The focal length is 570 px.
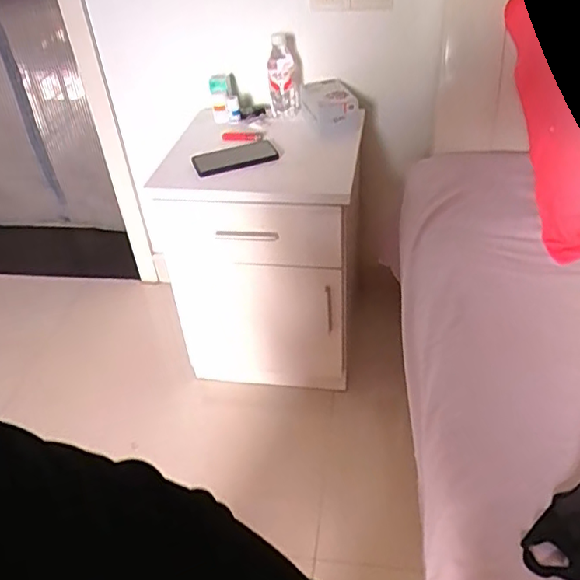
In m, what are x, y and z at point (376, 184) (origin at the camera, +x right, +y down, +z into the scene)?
(0.221, -0.269, 1.465)

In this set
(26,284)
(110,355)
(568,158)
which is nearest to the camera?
(568,158)

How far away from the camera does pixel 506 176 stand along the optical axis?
105.8cm

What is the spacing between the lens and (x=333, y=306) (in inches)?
47.25

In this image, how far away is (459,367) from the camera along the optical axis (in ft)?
2.57

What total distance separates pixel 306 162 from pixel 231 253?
233 mm

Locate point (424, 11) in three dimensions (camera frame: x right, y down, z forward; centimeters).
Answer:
(28.3, -58.9, 121.3)

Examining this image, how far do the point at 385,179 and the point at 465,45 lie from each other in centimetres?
41.5

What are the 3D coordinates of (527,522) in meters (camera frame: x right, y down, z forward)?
(0.248, 0.243, 0.598)

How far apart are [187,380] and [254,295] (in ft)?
1.20

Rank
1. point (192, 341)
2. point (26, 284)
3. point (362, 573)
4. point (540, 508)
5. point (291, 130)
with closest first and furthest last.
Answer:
point (540, 508) < point (362, 573) < point (291, 130) < point (192, 341) < point (26, 284)

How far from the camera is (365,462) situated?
1366 mm

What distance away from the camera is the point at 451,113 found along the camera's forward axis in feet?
3.79

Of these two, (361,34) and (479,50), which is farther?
(361,34)

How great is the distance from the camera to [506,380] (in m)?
0.75

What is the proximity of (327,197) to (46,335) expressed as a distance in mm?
970

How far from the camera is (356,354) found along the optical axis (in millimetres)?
1703

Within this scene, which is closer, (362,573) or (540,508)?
(540,508)

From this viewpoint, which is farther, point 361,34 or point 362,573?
point 361,34

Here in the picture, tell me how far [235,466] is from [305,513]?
249mm

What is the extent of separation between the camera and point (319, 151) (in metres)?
1.16

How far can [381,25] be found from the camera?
1243mm

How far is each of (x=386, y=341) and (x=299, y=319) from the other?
518mm
